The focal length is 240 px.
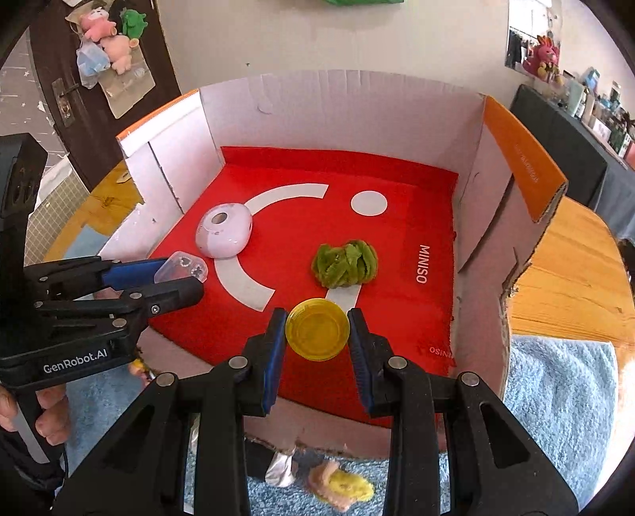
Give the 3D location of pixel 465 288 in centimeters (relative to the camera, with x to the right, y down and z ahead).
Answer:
(10.3, 2.4, 14.4)

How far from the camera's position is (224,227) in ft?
0.576

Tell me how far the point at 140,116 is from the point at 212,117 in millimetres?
1254

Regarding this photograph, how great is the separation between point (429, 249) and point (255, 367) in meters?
0.150

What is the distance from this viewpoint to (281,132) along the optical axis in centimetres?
22.2

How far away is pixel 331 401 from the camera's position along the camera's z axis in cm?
11.2

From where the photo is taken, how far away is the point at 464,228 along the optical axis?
0.166 m

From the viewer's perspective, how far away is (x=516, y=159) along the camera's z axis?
8.4 centimetres

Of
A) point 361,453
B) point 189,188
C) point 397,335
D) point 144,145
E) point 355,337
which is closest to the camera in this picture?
point 361,453

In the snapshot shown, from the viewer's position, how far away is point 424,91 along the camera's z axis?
0.474 feet

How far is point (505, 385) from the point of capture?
6.6 centimetres

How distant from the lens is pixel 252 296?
164mm

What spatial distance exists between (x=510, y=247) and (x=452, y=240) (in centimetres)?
8.2

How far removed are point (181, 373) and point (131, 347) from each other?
3.7 centimetres

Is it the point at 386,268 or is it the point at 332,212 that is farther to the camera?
the point at 332,212

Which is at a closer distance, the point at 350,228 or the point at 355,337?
the point at 355,337

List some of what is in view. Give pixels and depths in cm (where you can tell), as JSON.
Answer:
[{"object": "blue towel", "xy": [563, 397]}, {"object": "yellow round lid", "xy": [317, 334], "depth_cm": 11.4}]

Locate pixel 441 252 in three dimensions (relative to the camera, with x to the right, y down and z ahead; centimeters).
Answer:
(9.6, -0.1, 17.0)
